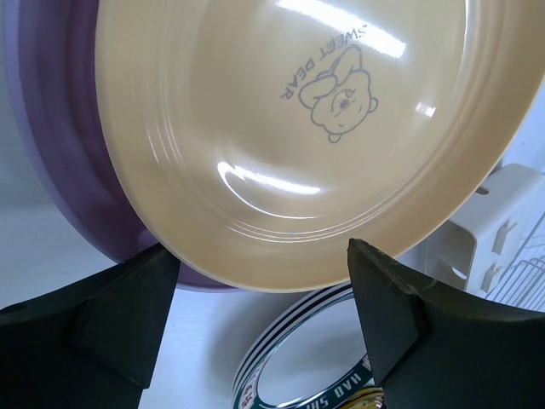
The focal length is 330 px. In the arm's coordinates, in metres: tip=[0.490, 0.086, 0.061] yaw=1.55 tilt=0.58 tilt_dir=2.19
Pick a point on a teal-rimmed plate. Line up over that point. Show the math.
Teal-rimmed plate: pixel (332, 362)
Where the gripper would land: (251, 233)
Gap right in the picture ≈ 0.085 m
Gap up in the picture ≈ -0.196 m
Picture right, in the arm's axes = (cos(yaw), sin(yaw)) = (cos(1.55), sin(1.55)) = (0.021, 1.000)
Picture up, in the arm's axes = (-sin(yaw), cos(yaw)) = (-1.000, 0.021)
Move = gap right * picture right + gap up * picture up = 0.085 * (0.021, 1.000) + (-0.196) * (-1.000, 0.021) = (0.198, 0.081) m
Goal = tip + move = (0.490, 0.086) + (0.198, 0.081) = (0.688, 0.167) m
Distance to move = sqrt(0.198^2 + 0.081^2) = 0.214 m
Lined up already (within 0.02 m)? 0.214 >= 0.02, so no
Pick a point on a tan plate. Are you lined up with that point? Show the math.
Tan plate: pixel (289, 128)
Where the gripper would land: (251, 233)
Gap right in the picture ≈ 0.024 m
Gap up in the picture ≈ 0.045 m
Picture right, in the arm's axes = (cos(yaw), sin(yaw)) = (cos(1.55), sin(1.55)) = (0.021, 1.000)
Picture up, in the arm's axes = (-sin(yaw), cos(yaw)) = (-1.000, 0.021)
Move = gap right * picture right + gap up * picture up = 0.024 * (0.021, 1.000) + 0.045 * (-1.000, 0.021) = (-0.044, 0.025) m
Goal = tip + move = (0.490, 0.086) + (-0.044, 0.025) = (0.446, 0.111) m
Distance to move = sqrt((-0.044)^2 + 0.025^2) = 0.051 m
Lined up (within 0.02 m)? 0.051 >= 0.02, so no
